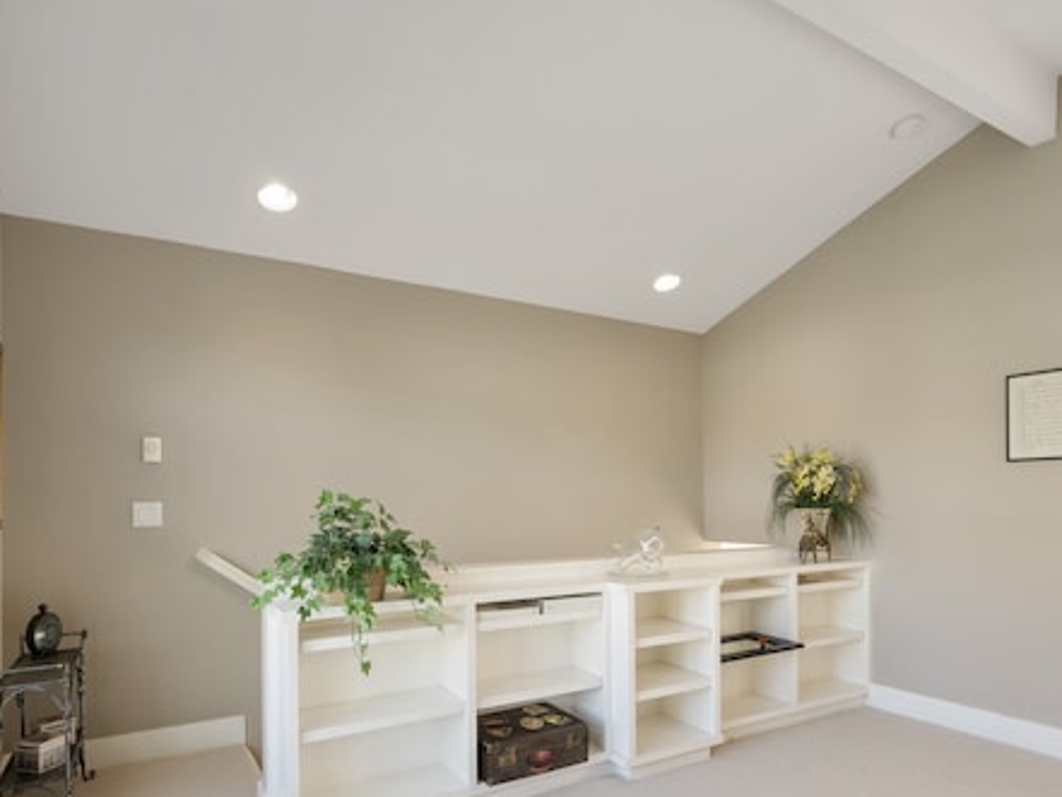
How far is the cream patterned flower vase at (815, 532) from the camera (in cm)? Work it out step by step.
Edges: (813, 508), (815, 563)
Real span ≈ 30.7 cm
Span in pixels = √((815 − 813)² + (563 − 508)²) = 55 px
Focal length ≈ 700 px
Depth = focal length × real span ÷ span in pixels = 700 × 30.7 ÷ 55 = 390.7 cm
